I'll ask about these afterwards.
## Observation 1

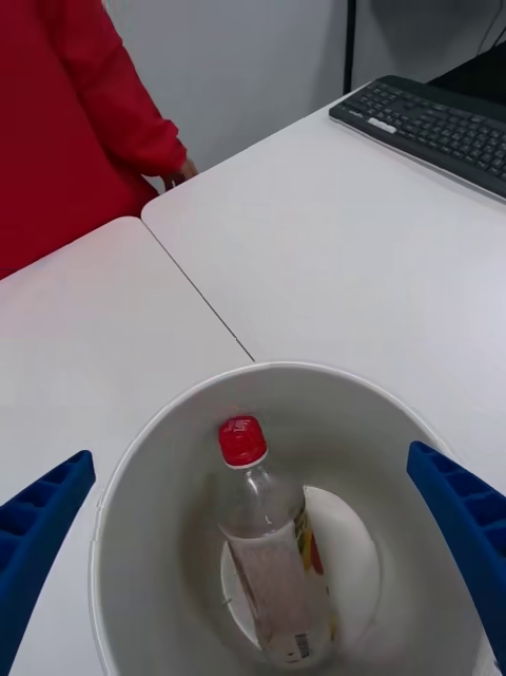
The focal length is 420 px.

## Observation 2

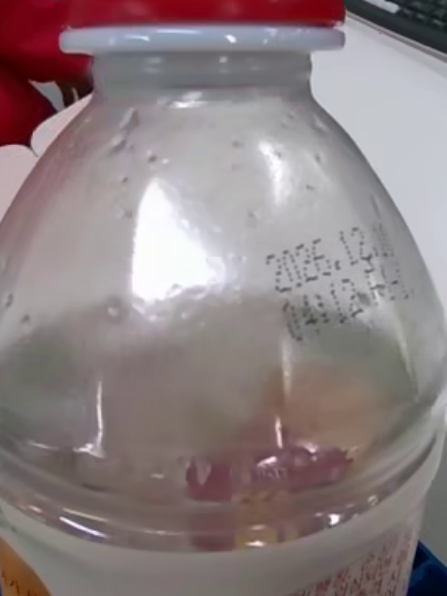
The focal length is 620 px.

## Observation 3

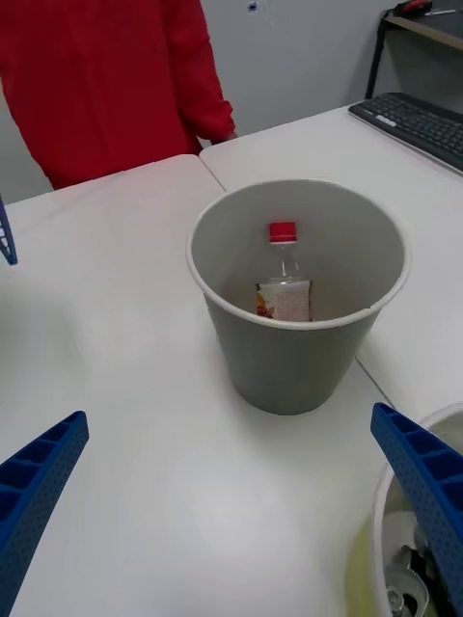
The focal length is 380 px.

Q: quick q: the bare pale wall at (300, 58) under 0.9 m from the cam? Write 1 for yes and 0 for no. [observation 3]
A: 0
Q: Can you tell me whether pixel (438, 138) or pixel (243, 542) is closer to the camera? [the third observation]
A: Pixel (243, 542) is closer.
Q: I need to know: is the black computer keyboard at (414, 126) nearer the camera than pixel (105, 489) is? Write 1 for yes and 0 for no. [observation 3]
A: 0
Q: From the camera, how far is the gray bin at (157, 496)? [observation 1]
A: The depth is 0.278 m.
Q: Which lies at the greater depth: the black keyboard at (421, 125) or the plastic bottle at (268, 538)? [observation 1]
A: The black keyboard sits farther back.
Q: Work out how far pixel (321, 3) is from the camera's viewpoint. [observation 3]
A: It's 1.517 m away.
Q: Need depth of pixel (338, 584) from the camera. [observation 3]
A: The depth is 0.372 m.
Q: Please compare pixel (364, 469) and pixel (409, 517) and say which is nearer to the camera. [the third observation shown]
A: Pretty sure it's pixel (409, 517).
